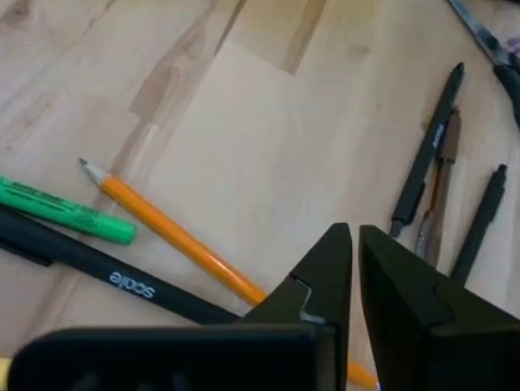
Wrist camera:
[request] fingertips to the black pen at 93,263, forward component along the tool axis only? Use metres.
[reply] The black pen at 93,263: 0.041 metres.
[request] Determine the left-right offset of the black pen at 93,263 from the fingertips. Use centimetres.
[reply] Close to 10.0 centimetres to the left.
